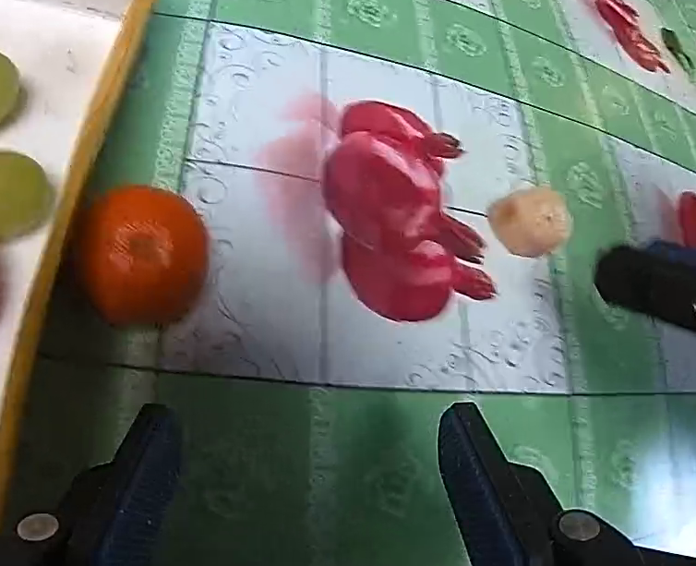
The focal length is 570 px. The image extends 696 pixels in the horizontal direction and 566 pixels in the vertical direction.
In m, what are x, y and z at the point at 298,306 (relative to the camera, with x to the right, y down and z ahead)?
(-0.015, 0.007, 0.167)

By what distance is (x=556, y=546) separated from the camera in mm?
71

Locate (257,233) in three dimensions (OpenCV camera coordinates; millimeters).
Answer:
(-28, -15, 171)

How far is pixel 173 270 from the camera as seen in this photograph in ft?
0.428

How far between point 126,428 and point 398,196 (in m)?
0.119

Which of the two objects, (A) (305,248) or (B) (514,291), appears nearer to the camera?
(A) (305,248)

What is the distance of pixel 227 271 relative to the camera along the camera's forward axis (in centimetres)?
16.3

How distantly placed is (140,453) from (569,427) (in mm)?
152

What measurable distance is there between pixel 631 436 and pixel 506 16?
0.724 ft

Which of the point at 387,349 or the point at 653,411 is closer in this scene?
the point at 387,349

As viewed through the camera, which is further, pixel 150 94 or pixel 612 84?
pixel 612 84

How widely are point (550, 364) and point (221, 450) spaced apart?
12.1 cm

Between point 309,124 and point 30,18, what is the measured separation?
110mm

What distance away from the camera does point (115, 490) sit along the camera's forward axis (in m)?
0.083

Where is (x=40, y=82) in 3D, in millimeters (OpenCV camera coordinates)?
(-100, -65, 158)

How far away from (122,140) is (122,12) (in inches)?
2.08

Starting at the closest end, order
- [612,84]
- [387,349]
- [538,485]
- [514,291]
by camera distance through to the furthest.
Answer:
[538,485] → [387,349] → [514,291] → [612,84]

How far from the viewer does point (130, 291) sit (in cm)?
12.6

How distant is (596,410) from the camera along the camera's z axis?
0.646 feet

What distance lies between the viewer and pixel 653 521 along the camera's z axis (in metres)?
0.189

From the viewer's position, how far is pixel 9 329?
13.0 centimetres

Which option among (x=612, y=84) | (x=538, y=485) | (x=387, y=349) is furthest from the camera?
(x=612, y=84)

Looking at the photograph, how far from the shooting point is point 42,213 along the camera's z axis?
0.139 meters
